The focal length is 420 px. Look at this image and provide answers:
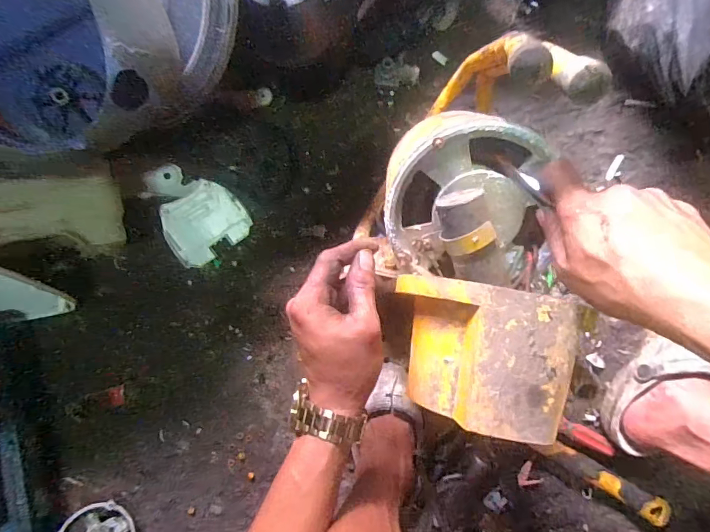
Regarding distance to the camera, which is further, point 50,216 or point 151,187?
point 151,187

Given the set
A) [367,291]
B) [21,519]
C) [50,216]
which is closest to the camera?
[367,291]

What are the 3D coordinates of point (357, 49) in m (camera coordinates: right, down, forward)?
(0.004, -0.300, 0.583)

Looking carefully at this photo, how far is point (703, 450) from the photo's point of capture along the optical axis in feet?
1.579

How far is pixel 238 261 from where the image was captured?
0.602 m

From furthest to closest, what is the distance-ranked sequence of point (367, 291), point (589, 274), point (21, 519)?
point (21, 519) > point (367, 291) > point (589, 274)

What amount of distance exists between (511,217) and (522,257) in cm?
4.1

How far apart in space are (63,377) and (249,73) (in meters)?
0.480

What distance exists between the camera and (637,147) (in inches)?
23.70

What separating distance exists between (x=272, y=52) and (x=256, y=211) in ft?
0.705

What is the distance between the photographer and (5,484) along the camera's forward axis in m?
0.527

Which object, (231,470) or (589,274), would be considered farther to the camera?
(231,470)

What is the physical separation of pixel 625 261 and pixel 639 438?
0.413 meters

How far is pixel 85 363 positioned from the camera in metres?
0.588

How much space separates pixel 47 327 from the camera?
54.8 cm

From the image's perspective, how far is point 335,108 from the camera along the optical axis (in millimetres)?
606

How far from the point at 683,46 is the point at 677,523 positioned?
24.44 inches

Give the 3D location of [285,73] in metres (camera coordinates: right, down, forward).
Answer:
(-0.096, -0.264, 0.577)

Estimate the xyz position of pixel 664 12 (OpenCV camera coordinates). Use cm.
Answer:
(35.4, -29.1, 48.5)

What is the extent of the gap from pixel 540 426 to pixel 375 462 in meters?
0.215

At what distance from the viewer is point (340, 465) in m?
0.314

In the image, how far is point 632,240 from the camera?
0.255 metres

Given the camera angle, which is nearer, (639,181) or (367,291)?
(367,291)
